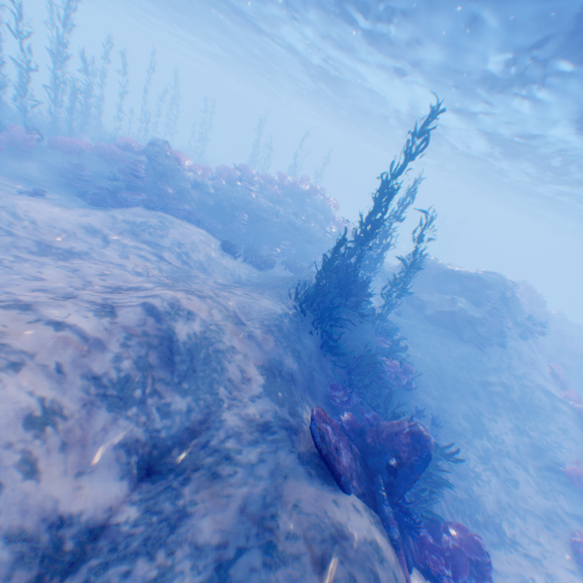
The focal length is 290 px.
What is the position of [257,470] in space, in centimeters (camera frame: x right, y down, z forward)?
(-51, 269, 439)

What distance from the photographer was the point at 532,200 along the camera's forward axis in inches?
1462

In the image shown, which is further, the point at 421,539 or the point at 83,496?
the point at 421,539

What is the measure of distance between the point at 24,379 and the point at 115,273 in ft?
17.6

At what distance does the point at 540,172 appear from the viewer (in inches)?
966

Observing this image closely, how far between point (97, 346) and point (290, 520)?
12.3 ft

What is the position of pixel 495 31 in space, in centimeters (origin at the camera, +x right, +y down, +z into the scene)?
(758, -969, 1086)

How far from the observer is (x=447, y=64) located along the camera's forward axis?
14.6 m

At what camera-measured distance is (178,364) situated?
207 inches

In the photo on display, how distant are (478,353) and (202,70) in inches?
3072

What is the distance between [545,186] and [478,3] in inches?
1001

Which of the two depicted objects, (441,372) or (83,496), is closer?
(83,496)

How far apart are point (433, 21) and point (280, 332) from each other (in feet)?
46.5

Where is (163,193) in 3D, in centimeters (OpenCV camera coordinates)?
(-641, -490, 1459)

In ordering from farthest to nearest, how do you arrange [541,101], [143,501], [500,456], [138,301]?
[541,101] > [500,456] > [138,301] > [143,501]

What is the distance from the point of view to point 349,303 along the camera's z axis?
11070 millimetres

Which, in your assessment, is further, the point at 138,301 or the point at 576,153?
the point at 576,153

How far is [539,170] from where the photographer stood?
24.2 meters

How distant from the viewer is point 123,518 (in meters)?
3.72

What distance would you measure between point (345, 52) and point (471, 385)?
21.4 m

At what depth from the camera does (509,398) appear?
14.0 metres

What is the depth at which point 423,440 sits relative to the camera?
6.39 m

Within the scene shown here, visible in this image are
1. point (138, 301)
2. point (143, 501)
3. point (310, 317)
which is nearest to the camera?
point (143, 501)
